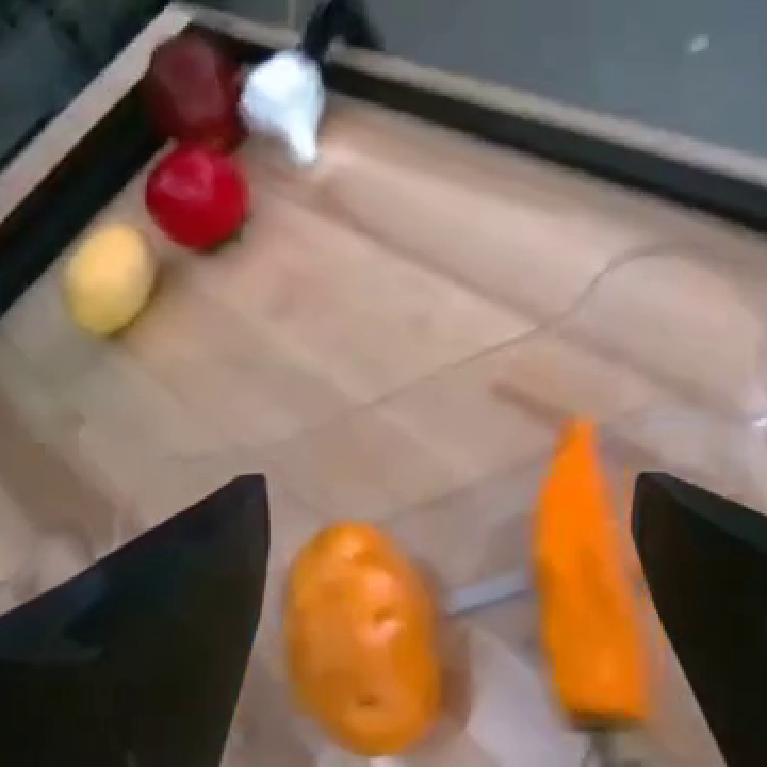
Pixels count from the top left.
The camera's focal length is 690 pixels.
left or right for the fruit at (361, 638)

left

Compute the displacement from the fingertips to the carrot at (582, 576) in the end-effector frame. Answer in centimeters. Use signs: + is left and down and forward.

(-6.1, 10.7, 13.0)

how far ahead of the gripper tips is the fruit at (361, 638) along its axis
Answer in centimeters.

12.5

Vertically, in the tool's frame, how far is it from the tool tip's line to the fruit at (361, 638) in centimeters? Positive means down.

13.3

